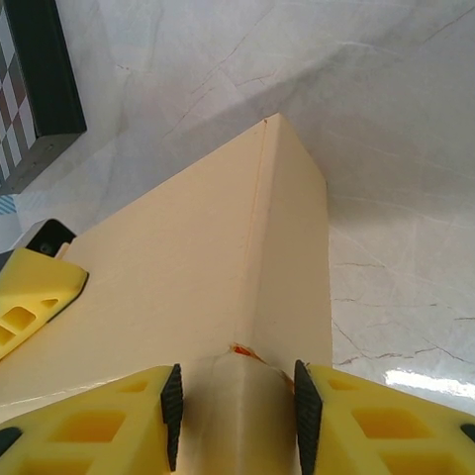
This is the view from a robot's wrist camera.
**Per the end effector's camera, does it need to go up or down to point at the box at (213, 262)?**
up

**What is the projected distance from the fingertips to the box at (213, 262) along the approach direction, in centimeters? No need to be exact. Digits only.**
3

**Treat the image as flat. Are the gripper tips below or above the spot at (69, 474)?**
above

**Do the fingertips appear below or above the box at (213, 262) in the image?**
below

